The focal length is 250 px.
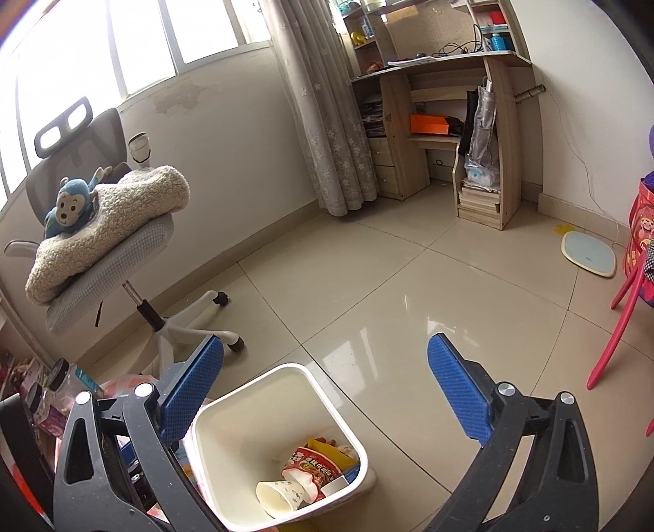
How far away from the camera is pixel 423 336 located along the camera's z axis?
2.093ft

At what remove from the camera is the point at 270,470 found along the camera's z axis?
40.2 cm

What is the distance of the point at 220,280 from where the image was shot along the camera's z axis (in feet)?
3.977

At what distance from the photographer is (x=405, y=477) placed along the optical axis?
1.193 feet

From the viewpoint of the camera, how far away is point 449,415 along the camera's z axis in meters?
0.443

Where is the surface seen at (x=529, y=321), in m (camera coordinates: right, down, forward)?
(0.568, 0.150, 0.528)

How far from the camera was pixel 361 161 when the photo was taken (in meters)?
1.197

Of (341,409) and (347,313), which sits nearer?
(341,409)

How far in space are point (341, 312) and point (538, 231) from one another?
0.887 meters

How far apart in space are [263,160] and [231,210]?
1.024 ft

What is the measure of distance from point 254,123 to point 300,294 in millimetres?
903

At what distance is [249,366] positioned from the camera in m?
0.723

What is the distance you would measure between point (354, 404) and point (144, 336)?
1117 millimetres

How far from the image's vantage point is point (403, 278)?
84.5 cm

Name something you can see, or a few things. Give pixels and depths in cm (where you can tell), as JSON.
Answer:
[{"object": "red stool", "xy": [623, 323]}, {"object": "paper cup", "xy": [274, 497]}, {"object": "scale", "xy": [589, 254]}, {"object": "office chair", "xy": [129, 253], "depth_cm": 43.2}, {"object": "red snack wrapper", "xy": [312, 467], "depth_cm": 36.7}]

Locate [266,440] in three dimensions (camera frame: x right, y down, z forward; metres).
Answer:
(-0.118, 0.336, 0.398)

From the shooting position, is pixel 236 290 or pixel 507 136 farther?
pixel 236 290

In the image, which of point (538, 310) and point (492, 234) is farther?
point (492, 234)
